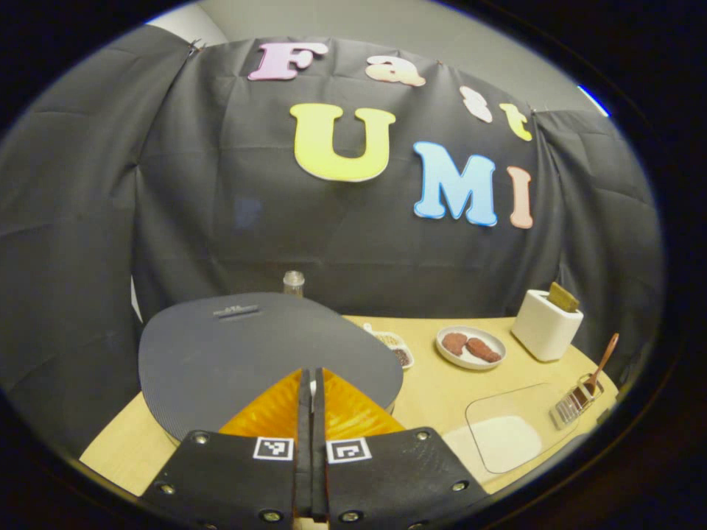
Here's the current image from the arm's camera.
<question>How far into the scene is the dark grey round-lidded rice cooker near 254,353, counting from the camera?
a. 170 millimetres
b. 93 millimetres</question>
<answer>a. 170 millimetres</answer>
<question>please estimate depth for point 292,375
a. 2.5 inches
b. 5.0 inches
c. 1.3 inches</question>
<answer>b. 5.0 inches</answer>
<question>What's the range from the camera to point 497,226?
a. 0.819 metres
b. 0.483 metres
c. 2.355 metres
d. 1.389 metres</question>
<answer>a. 0.819 metres</answer>
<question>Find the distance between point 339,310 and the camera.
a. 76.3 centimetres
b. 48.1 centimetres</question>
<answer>a. 76.3 centimetres</answer>
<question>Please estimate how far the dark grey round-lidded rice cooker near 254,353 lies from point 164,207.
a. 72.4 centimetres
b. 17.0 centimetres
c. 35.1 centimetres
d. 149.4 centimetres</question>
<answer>a. 72.4 centimetres</answer>
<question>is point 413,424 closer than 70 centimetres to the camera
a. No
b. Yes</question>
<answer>b. Yes</answer>
